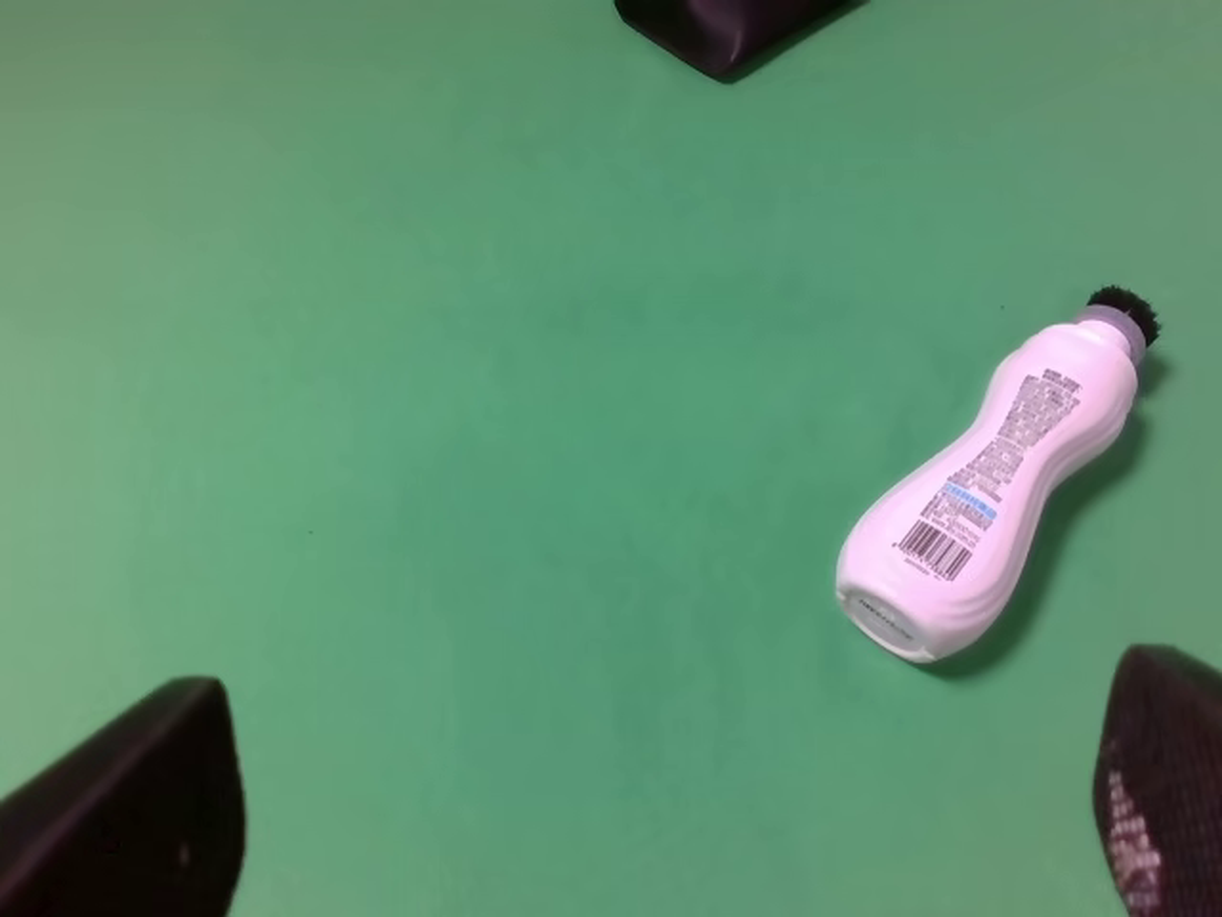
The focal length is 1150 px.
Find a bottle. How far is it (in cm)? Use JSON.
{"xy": [936, 554], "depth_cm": 33.8}
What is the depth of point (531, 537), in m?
0.386
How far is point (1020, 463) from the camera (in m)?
0.353
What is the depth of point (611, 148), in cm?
46.7
